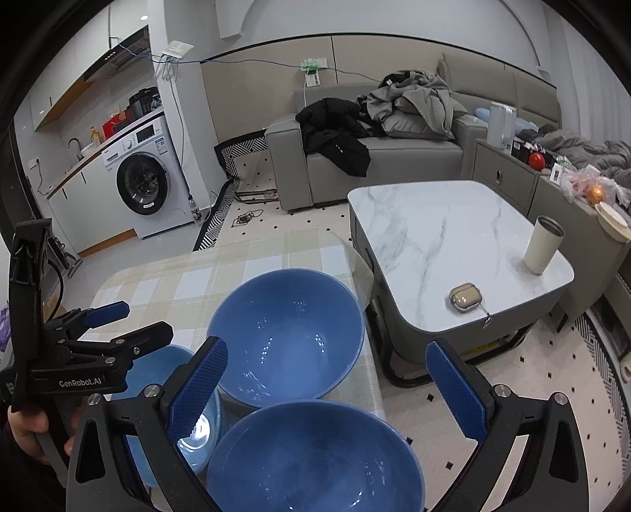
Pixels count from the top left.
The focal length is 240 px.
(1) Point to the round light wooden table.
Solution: I don't see any round light wooden table in this image.
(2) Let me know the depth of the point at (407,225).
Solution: That's 67.3 centimeters.
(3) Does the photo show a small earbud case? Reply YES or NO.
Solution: YES
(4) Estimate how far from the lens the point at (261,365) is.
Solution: About 29.3 centimeters from the camera.
